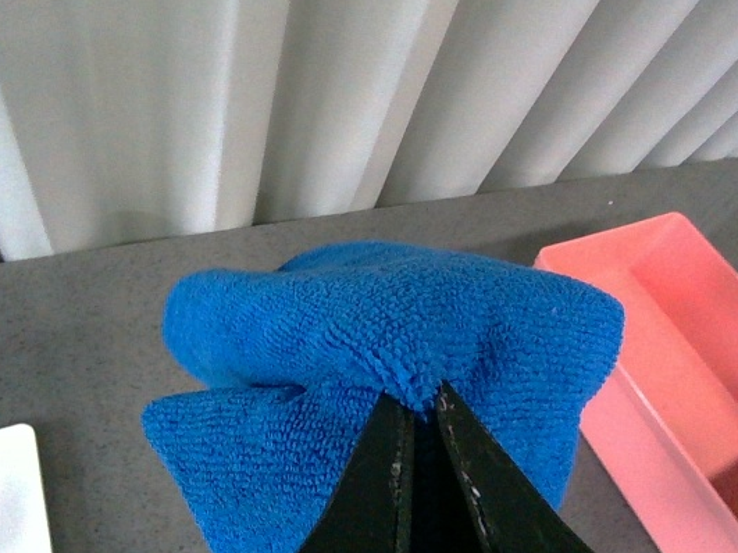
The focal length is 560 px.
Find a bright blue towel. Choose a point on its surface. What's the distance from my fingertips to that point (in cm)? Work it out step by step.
Where the fingertips would meet: at (410, 402), depth ≈ 10.2 cm
Bright blue towel: at (295, 346), depth ≈ 11.7 cm
Forward = object depth - fingertip depth = 11.7 - 10.2 = 1.5 cm
Right of the fingertips ≈ -2.3 cm
Down from the fingertips ≈ -0.9 cm
Total distance = √(forward² + right² + down²) = √(1.5² + (-2.3)² + (-0.9)²) = 2.9 cm
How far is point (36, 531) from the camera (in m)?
0.391
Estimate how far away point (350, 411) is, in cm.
10.3
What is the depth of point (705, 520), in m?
0.460
